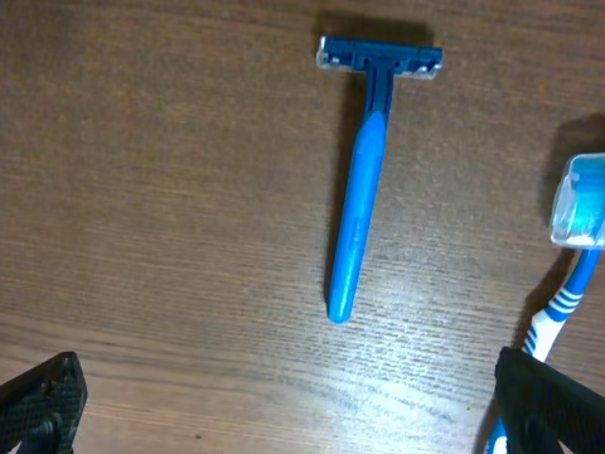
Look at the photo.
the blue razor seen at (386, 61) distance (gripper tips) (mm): 109
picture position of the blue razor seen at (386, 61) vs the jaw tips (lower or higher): higher
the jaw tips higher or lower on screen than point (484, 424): higher
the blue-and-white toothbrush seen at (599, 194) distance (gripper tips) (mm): 140
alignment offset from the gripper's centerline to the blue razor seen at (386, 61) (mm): 36 right, 64 up
